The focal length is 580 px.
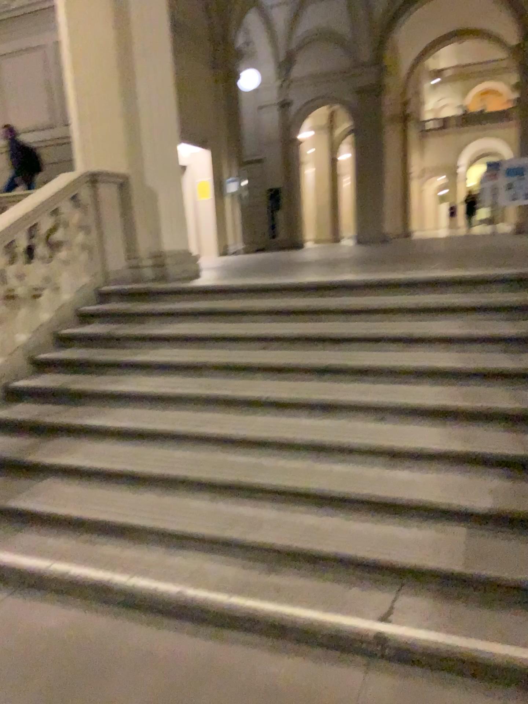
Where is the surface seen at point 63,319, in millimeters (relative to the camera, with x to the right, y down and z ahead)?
(-1687, -214, 4934)

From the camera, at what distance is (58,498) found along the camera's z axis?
326cm

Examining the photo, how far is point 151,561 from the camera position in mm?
2852

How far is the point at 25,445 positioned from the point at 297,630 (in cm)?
206

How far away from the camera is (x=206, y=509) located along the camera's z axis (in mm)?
2967

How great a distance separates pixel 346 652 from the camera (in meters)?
2.35

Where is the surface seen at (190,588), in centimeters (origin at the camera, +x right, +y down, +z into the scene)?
(-33, 111, 264)

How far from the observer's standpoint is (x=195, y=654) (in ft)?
7.83

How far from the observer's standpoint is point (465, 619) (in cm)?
228

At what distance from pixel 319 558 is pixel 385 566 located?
1.04ft

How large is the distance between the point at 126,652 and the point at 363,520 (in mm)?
1172

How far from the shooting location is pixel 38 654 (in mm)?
2439

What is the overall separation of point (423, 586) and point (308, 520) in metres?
0.59

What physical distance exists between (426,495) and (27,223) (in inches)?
141

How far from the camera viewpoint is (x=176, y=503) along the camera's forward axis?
9.94 ft

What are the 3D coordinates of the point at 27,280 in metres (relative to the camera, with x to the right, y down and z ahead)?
(-1.85, -0.50, 4.59)

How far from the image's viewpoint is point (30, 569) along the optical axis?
2936mm
